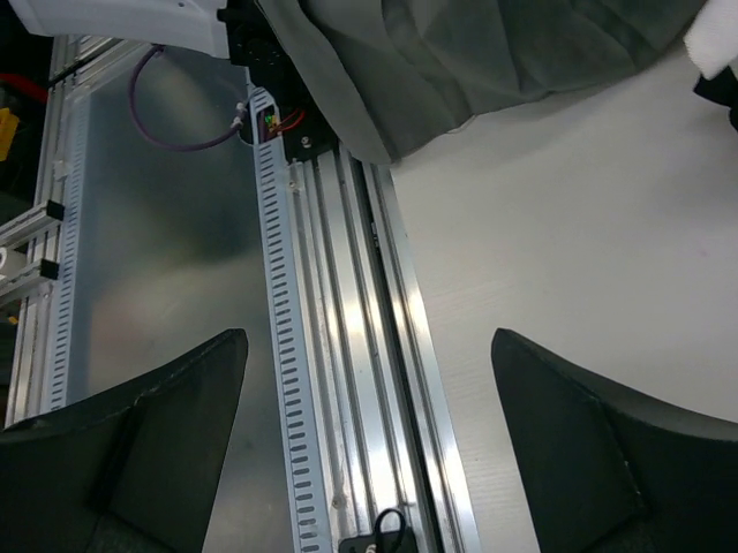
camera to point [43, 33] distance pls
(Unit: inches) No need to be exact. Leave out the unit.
18
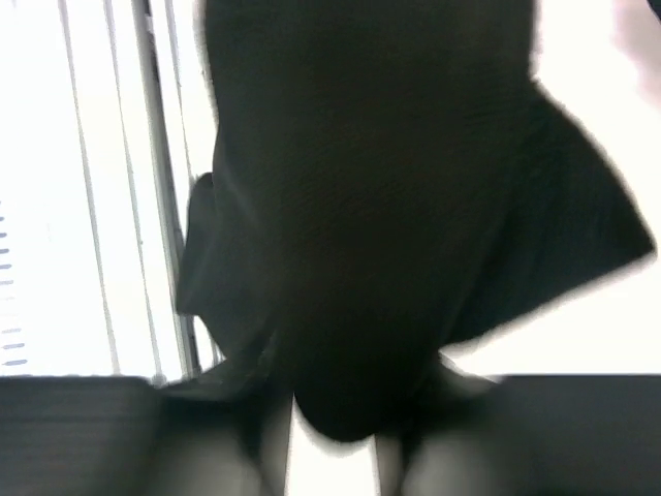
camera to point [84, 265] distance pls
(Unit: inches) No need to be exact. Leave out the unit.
11
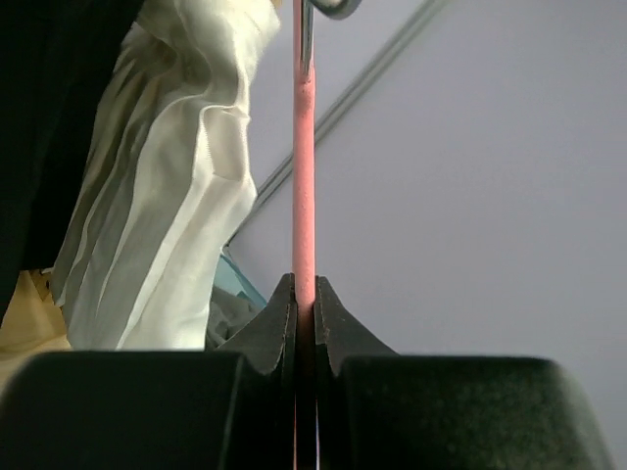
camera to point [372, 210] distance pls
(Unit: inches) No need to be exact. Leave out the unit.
33
